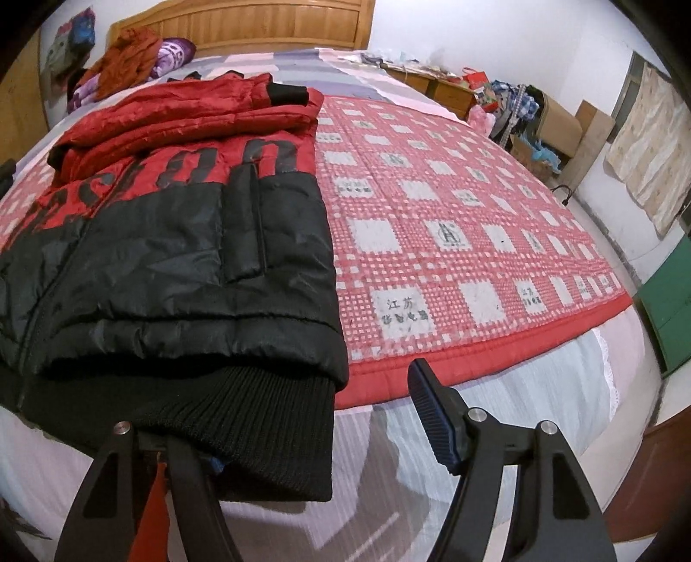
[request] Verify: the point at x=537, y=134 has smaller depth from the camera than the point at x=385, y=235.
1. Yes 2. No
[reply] 2.
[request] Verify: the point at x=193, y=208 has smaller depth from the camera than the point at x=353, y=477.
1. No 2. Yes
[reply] 1.
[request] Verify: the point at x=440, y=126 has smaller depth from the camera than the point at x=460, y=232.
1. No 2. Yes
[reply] 1.
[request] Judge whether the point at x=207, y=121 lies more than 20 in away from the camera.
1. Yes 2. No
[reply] 2.
